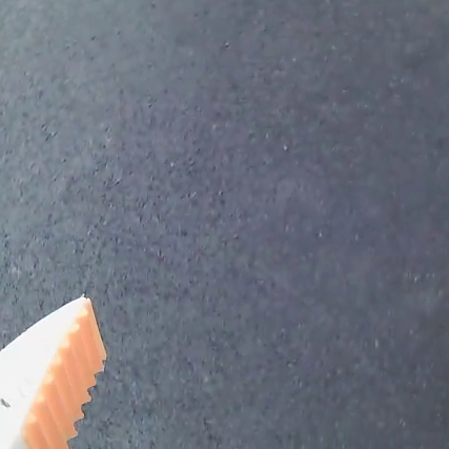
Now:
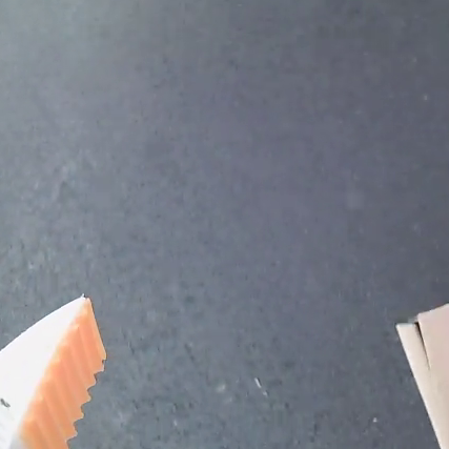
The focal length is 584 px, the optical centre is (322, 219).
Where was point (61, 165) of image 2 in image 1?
[72, 157]
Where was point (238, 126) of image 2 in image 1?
[307, 178]
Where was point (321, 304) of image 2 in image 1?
[374, 405]
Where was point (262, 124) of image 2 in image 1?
[337, 184]
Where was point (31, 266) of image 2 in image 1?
[12, 269]
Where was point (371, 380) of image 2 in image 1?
out of view
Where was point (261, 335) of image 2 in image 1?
[299, 426]
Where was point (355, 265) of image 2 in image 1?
[419, 371]
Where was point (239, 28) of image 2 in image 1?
[322, 61]
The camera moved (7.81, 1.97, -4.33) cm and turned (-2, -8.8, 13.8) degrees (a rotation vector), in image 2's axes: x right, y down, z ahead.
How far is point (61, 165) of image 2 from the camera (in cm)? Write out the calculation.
Match in image 1: (72, 157)
Lens distortion: too large to triangulate
Depth by eye ≈ 35.4 cm
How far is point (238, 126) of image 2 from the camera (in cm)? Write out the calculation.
Match in image 1: (307, 178)
Lens distortion: small
Corrected for the turn = (307, 178) rotated by (2, 8.8, -13.8) degrees = (384, 151)
Parallax in x = 384 − 238 = 146 px
Pixels from centre = 384 − 322 = 62 px
Depth = (focal length × move right − pixels from centre × move ahead) / parallax = (584 × 7.81 − 62 × (-4.33)) / 146 = (4561.04 − (-268.46)) / 146 = 4829.5 / 146 = 33.1 cm
